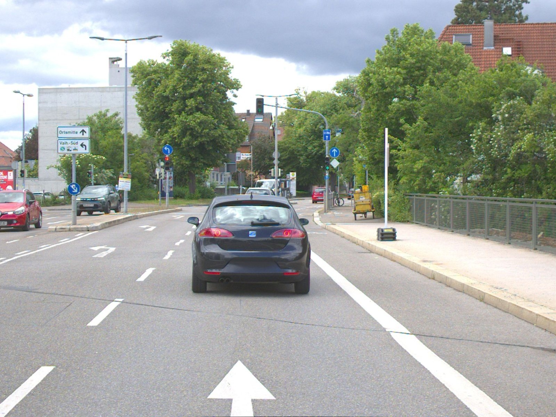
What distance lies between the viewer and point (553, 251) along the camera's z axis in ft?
81.6

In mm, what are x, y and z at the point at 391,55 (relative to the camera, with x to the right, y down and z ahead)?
(4629, -6196, 48454)

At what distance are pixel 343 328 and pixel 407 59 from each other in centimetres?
3688

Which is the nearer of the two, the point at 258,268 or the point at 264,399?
the point at 264,399

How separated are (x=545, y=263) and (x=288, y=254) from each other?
23.7 feet

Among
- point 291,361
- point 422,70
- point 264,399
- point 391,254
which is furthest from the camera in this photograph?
point 422,70

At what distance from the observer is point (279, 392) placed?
897 cm

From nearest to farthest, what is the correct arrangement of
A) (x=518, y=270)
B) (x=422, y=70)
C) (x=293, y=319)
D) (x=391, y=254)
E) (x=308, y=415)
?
1. (x=308, y=415)
2. (x=293, y=319)
3. (x=518, y=270)
4. (x=391, y=254)
5. (x=422, y=70)

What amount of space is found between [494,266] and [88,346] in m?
11.4

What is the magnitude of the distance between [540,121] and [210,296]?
1025 inches

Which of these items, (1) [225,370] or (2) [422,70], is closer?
(1) [225,370]

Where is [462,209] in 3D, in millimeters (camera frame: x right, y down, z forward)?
(5516, 30, 35689)

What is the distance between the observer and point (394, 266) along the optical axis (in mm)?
23634

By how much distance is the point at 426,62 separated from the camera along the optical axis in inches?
1903

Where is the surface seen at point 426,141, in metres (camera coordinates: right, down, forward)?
(5.65, -2.52, 45.28)

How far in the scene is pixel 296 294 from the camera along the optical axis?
16844 mm

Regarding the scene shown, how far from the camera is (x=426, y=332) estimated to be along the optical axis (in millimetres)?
12925

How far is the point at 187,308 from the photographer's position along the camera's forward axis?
15.1 metres

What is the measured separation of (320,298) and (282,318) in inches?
109

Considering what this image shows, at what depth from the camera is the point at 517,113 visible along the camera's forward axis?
40.5 meters

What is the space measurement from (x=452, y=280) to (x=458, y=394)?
10.9m

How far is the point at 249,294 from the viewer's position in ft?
56.2

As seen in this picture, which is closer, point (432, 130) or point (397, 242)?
point (397, 242)
